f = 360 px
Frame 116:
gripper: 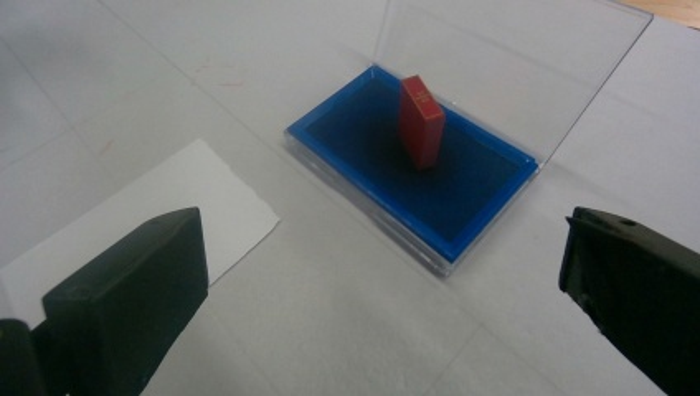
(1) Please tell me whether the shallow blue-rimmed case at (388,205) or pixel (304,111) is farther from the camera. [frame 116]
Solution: Pixel (304,111) is the more distant one.
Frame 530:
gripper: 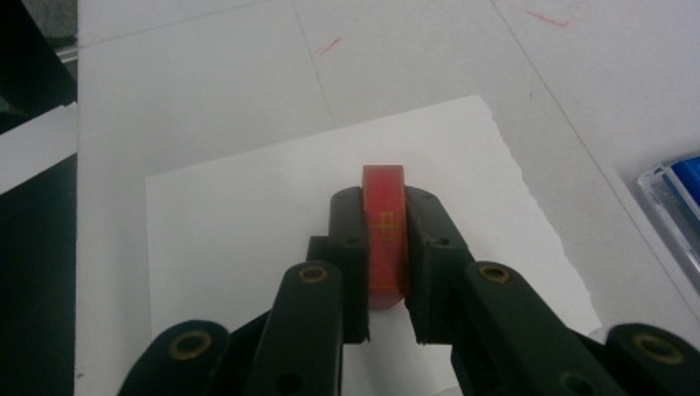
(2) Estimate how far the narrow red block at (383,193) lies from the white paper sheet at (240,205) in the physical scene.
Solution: Roughly 6.7 centimeters.
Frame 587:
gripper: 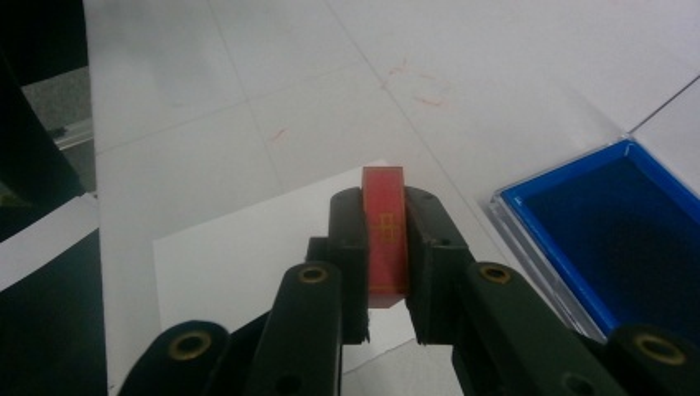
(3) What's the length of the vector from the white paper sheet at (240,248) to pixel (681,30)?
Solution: 34.2 centimeters or so.
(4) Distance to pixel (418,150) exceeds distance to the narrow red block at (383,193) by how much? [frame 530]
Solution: Pixel (418,150) sits 4.8 centimeters further back.
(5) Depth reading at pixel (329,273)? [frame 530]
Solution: Approximately 7.2 centimeters.
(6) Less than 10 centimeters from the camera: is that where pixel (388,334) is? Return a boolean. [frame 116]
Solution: False
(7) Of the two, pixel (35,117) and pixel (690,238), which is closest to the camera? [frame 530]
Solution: Pixel (690,238) is closer.
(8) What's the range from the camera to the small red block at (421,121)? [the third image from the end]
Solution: It's about 18.1 centimeters away.
